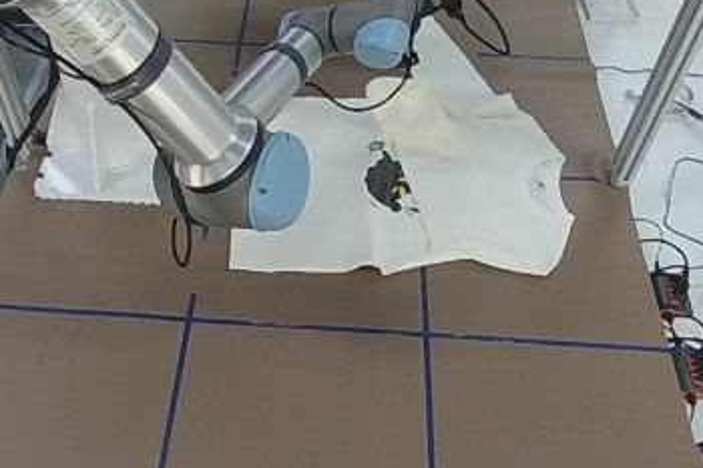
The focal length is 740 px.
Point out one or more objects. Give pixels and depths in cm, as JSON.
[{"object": "small relay circuit board", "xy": [671, 290], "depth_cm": 137.3}]
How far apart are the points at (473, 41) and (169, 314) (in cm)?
102.9
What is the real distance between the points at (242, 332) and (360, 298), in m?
0.214
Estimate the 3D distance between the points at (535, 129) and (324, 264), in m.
0.576
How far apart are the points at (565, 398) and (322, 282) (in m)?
0.444
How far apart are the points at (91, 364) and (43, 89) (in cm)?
54.0
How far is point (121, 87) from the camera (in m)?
0.733
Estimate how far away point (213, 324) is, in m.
1.248
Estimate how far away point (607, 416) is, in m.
1.148
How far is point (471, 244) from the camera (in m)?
1.329
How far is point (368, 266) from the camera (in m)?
1.303
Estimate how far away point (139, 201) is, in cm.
139.6
